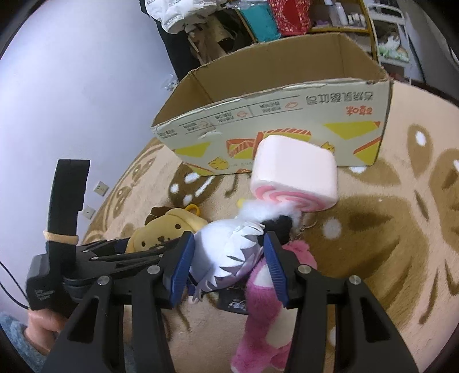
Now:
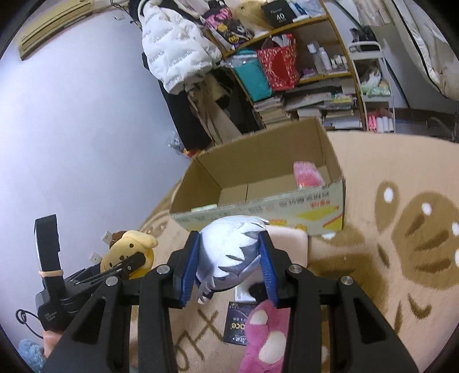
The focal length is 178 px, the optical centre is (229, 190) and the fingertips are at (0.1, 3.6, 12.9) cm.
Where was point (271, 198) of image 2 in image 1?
[296, 86]
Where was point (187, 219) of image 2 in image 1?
[173, 131]
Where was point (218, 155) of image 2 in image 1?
[218, 68]
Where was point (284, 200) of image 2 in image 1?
[314, 96]
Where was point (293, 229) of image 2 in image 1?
[319, 147]
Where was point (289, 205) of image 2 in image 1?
[320, 104]
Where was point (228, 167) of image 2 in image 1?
[230, 83]
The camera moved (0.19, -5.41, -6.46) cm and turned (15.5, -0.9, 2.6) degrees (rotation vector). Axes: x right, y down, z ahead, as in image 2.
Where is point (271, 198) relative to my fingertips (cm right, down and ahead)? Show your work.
In image 1: (296, 86)
Lens distortion: too large to triangulate
Depth by eye ≈ 18.5 cm
Right of the camera ≈ 4.5 cm
Down from the camera ≈ 0.9 cm
Offset = (right, down, depth) - fingertips = (4.5, 0.9, 18.5) - (0.1, 3.6, 12.9) = (4.4, -2.7, 5.6) cm
Between the fingers? no
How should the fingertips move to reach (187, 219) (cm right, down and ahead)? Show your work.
In image 1: (173, 131)
Lens distortion: too large to triangulate
Depth by eye ≈ 25.2 cm
Right of the camera ≈ -6.1 cm
Down from the camera ≈ 4.2 cm
Offset = (right, down, depth) - fingertips = (-6.1, 4.2, 25.2) - (0.1, 3.6, 12.9) = (-6.2, 0.6, 12.3) cm
Between the fingers? no
